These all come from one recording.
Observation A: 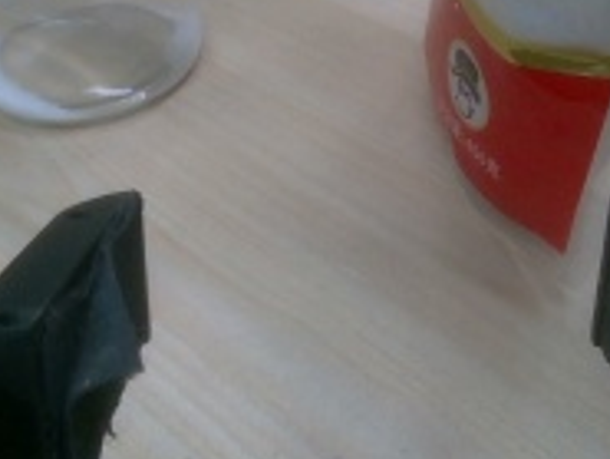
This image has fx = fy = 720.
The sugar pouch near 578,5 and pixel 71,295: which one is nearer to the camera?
It's pixel 71,295.
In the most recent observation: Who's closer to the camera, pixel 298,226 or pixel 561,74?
Pixel 561,74 is closest.
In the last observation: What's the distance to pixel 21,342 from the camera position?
2.6 inches.
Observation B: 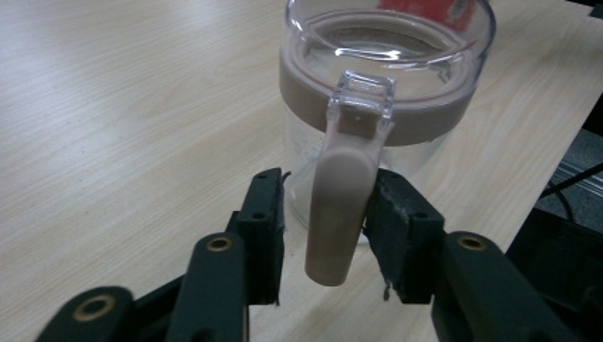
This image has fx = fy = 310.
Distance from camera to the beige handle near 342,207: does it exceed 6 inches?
No
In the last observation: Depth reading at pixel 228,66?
Looks like 11.2 inches.
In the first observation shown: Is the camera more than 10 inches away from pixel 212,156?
No
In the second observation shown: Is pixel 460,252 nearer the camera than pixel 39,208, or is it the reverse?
The closer one is pixel 460,252.
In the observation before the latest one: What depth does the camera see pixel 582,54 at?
About 5.5 inches.
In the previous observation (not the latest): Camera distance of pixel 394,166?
Maybe 8.4 inches.
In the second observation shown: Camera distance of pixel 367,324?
5.6 inches or so.
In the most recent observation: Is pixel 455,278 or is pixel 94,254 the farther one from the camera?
I think pixel 94,254.
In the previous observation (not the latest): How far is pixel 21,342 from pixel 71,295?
It's about 0.4 inches.
